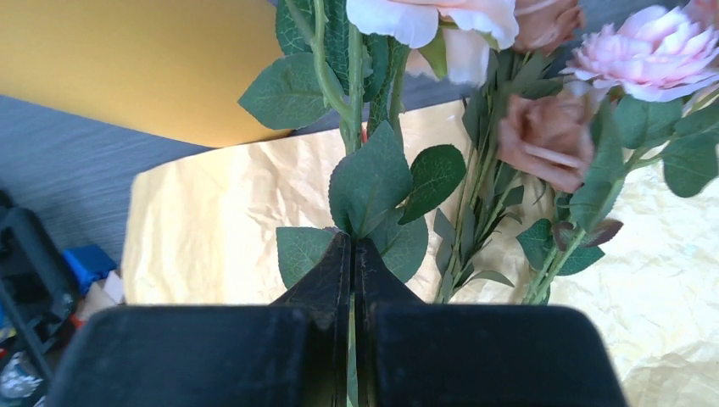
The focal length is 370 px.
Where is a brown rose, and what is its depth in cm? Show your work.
Position in the image: (545, 136)
Opposite edges: (506, 117), (594, 153)
Apparent size = sqrt((594 - 506)^2 + (153 - 117)^2) = 95 px
Physical size: about 4.9 cm
Distance = focal length * physical size / apparent size = 370 * 4.9 / 95 = 19.1 cm
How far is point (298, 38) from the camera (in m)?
0.13
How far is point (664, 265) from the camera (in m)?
0.23
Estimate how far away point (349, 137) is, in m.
0.14
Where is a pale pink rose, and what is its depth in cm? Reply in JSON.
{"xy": [650, 58], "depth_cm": 18.5}
